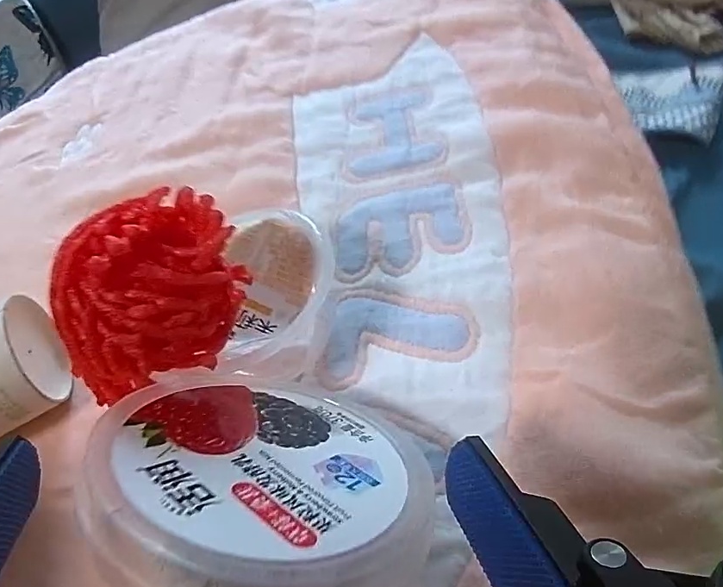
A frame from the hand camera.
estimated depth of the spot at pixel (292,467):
4.7 in
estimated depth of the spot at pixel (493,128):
8.9 in
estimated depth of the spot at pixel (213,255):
5.5 in
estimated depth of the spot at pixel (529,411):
6.2 in
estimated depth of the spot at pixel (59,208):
11.9 in
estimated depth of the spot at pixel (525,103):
9.0 in
